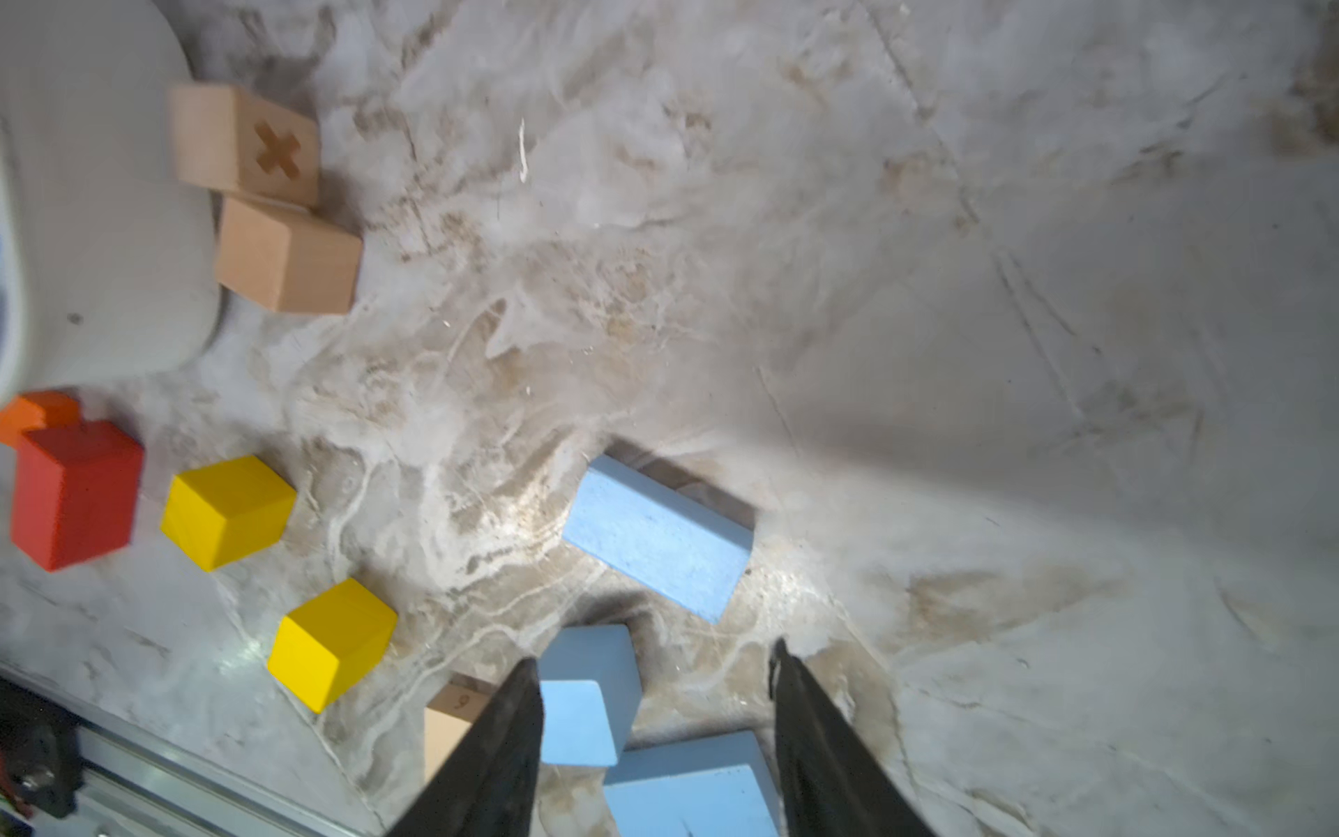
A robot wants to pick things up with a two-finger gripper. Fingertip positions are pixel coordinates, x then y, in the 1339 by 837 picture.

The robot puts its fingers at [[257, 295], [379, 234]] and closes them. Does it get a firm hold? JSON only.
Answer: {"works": true}

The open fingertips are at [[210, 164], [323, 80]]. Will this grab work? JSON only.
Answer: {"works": false, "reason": "blocked"}

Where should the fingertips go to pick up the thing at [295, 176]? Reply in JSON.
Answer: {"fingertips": [[265, 86], [316, 333]]}

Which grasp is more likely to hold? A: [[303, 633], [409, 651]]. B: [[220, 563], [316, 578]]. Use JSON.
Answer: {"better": "A", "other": "finger_hits_object"}

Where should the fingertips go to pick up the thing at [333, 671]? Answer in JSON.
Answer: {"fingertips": [[308, 593], [398, 666]]}

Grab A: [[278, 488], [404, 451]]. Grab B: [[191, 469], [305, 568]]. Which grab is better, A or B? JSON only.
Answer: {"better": "B", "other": "finger_hits_object"}

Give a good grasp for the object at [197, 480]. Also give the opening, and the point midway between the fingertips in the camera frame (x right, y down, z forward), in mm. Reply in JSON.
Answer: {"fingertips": [[240, 405], [279, 594]], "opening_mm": 82, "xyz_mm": [-178, 36, 209]}

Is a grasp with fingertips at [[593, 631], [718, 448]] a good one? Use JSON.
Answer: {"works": false, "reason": "blocked"}

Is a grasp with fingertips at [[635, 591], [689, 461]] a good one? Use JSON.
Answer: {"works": true}

